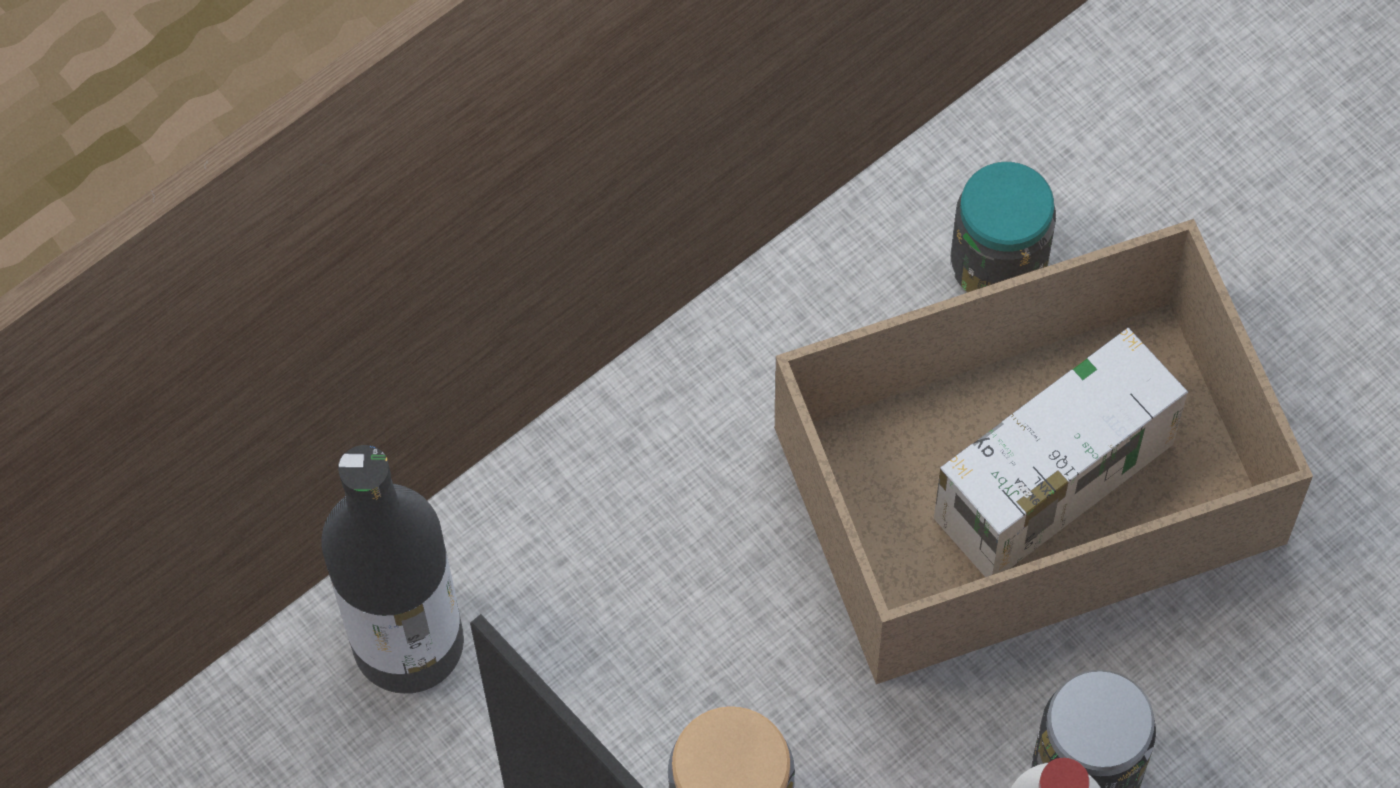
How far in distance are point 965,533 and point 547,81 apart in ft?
1.547

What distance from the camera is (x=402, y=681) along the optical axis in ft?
7.668

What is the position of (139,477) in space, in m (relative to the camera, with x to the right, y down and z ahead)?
(-0.412, 0.061, 2.578)

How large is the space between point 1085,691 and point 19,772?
100.6 centimetres

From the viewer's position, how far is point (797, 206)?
3080 millimetres

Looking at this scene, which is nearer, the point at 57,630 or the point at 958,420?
the point at 958,420

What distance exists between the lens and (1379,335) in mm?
2459

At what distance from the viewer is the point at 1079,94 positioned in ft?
8.335

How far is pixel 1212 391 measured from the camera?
2432 mm

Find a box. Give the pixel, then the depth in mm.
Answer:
[1059, 454], 2324 mm

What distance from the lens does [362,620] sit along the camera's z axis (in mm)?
2241

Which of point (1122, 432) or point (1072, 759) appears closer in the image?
point (1072, 759)

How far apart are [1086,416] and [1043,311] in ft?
0.327

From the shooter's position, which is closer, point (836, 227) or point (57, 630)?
point (836, 227)

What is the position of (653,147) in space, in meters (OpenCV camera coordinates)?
(-0.037, -0.195, 2.770)

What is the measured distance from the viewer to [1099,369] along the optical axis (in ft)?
7.705

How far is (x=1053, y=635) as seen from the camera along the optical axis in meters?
2.371

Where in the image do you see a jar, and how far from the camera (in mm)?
[1002, 225], 2390 mm

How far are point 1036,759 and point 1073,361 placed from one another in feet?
1.028
